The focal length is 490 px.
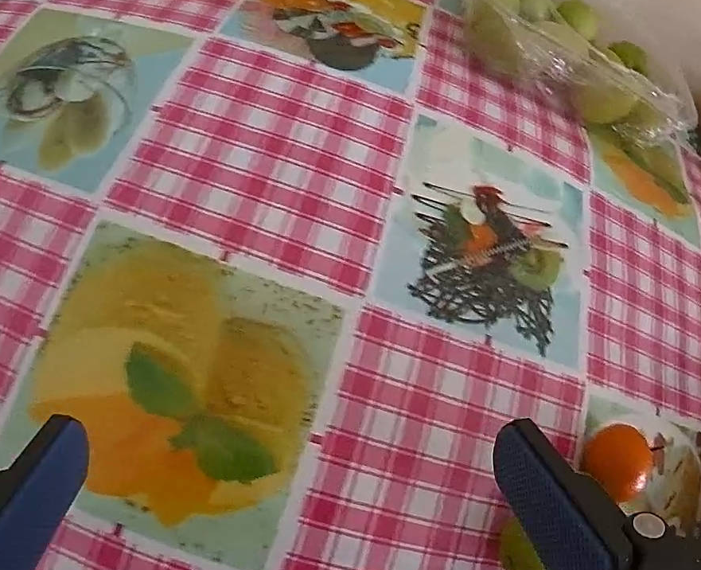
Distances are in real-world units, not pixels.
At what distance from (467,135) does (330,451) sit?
18.3cm

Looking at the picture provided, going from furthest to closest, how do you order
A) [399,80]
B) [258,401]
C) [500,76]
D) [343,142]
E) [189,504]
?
[500,76], [399,80], [343,142], [258,401], [189,504]

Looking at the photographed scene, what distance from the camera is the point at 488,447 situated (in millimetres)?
199

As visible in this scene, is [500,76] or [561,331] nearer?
[561,331]

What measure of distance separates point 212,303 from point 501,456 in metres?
0.13

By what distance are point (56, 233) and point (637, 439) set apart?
10.64 inches

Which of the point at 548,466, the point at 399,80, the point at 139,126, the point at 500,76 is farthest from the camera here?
the point at 500,76

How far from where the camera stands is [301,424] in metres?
0.18

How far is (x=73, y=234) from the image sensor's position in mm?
183

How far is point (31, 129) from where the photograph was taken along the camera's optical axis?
0.641ft

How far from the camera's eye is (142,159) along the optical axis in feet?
0.67

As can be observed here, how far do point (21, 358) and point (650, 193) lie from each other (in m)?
0.38

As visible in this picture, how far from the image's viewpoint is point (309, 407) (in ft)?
0.61

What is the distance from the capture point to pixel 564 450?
0.679 feet

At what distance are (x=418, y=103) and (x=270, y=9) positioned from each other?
0.11 m

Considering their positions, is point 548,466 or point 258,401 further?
point 258,401

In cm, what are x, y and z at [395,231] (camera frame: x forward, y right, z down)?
(22.6, 2.1, -2.5)

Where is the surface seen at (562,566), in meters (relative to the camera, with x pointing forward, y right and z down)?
(0.076, 0.042, 0.053)

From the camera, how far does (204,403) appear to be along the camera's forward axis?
0.17 metres

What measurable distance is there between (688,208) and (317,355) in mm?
304

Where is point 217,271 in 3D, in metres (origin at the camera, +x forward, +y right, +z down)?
(0.195, -0.054, -0.005)

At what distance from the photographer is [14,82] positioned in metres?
0.20

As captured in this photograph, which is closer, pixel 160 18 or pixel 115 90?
pixel 115 90
